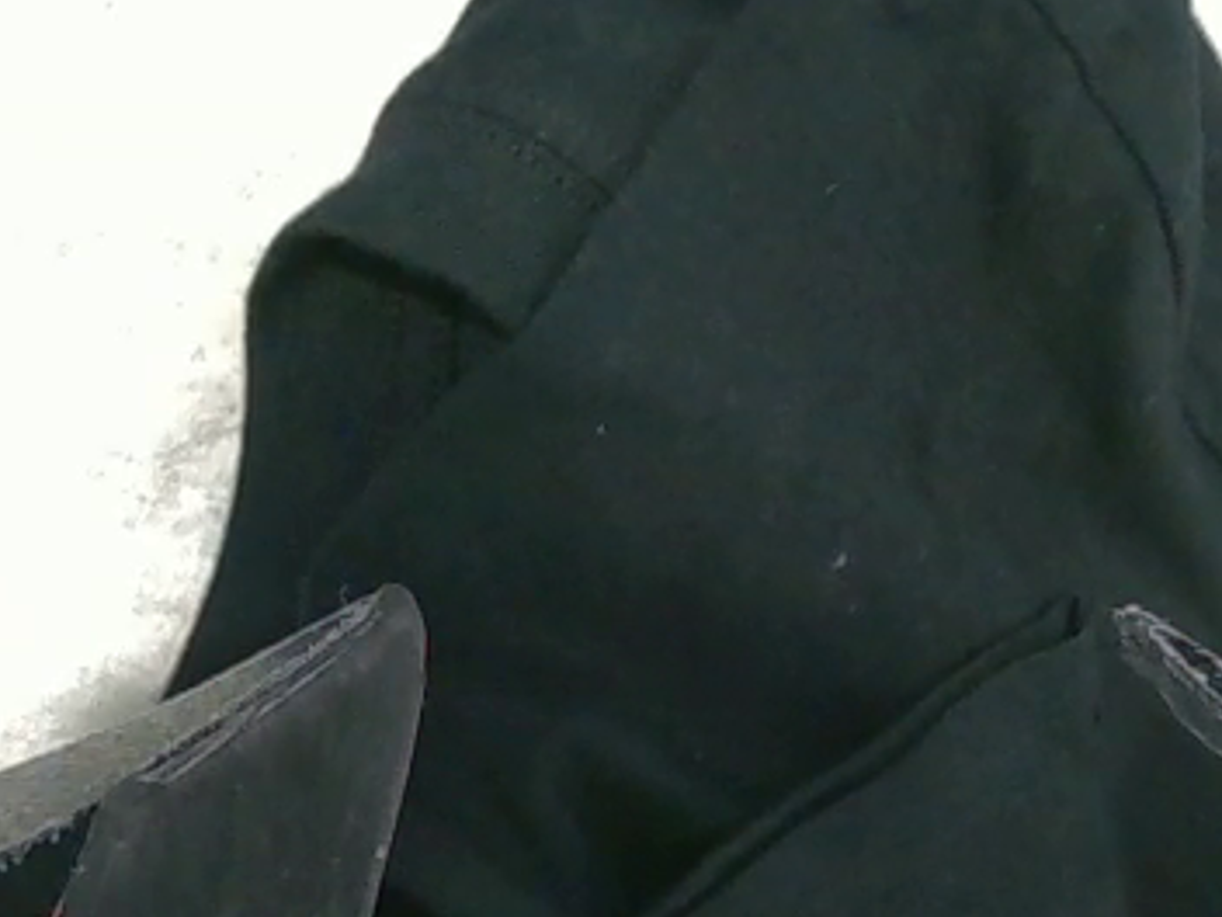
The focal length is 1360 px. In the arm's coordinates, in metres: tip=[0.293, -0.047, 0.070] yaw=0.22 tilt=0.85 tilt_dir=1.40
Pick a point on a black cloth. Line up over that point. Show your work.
Black cloth: pixel (824, 307)
Going straight down, the gripper lands at: (642, 568)
Error right in the picture ≈ 0.027 m
Error up in the picture ≈ 0.036 m
Picture right, in the arm's axes = (cos(yaw), sin(yaw)) = (cos(0.22), sin(0.22)) = (0.976, 0.218)
Picture up, in the arm's axes = (-sin(yaw), cos(yaw)) = (-0.218, 0.976)
Move = error right × picture right + error up × picture up = 0.027 × (0.976, 0.218) + 0.036 × (-0.218, 0.976) = (0.019, 0.041) m
Target = tip + move = (0.293, -0.047) + (0.019, 0.041) = (0.312, -0.006) m
Length of the move = √(0.019² + 0.041²) = 0.045 m
Lined up before moving (within 0.02 m)? 0.045 ≥ 0.02, so no
